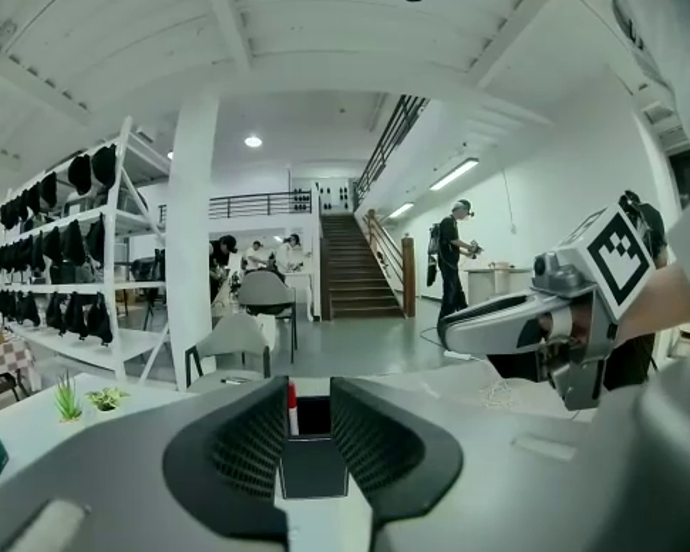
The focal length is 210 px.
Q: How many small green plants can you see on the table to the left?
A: Two plants
Q: Camera-to-spot at pixel [179, 226] range, in feet?
A: 3.7 feet
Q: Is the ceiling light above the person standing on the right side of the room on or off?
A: The ceiling light there is on.
Q: Compute the depth of the spot at pixel [312, 465] in camera coordinates. [feet]
A: 0.7 feet
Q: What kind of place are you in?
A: A large indoor workspace with white walls
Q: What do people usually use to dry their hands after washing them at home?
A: A towel
Q: What's the straight distance from the spot at pixel [312, 465] over to the spot at pixel [211, 114], in feet?
A: 6.9 feet
Q: Compute the depth of the spot at pixel [275, 128] in camera coordinates. [feet]
A: 16.8 feet
